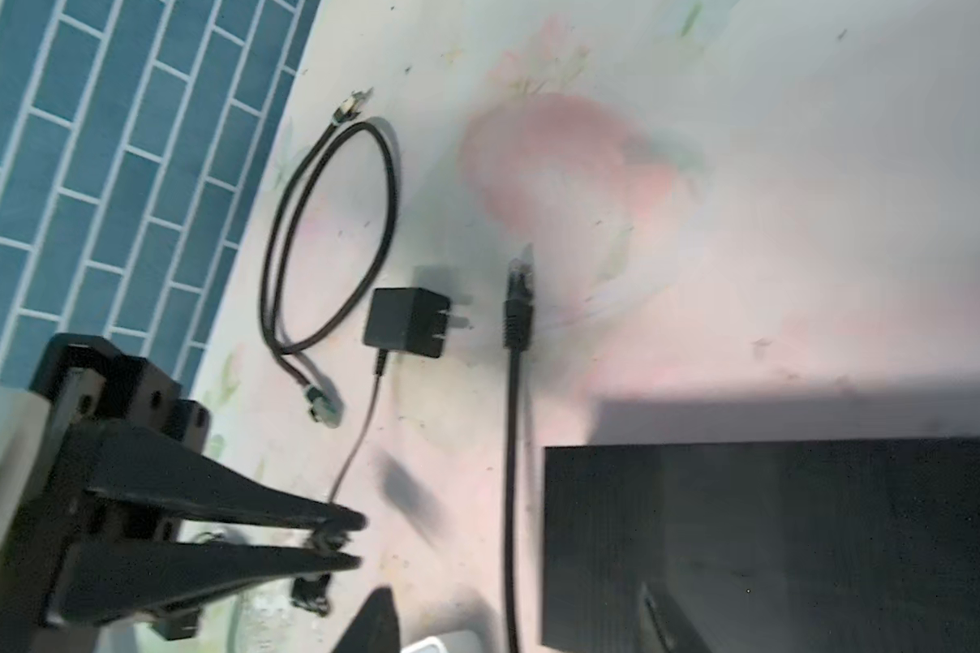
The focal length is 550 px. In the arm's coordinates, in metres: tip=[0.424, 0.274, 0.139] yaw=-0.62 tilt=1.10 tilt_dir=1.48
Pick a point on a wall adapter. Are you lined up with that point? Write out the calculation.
Wall adapter: pixel (407, 311)
Spot straight below the gripper: (741, 588)
Error right in the image ≈ -0.166 m
Error up in the image ≈ 0.127 m
Image right, in the arm's axes = (cos(yaw), sin(yaw)) = (cos(-0.62), sin(-0.62)) = (0.814, -0.581)
Image up, in the arm's axes = (-sin(yaw), cos(yaw)) = (0.581, 0.814)
Move = error right × image right + error up × image up = -0.166 × (0.814, -0.581) + 0.127 × (0.581, 0.814) = (-0.061, 0.200) m
New position = tip + move = (0.424, 0.274) + (-0.061, 0.200) = (0.363, 0.474) m
Distance to move = √((-0.061)² + 0.200²) = 0.209 m
Lined up (within 0.02 m)? 0.209 ≥ 0.02, so no
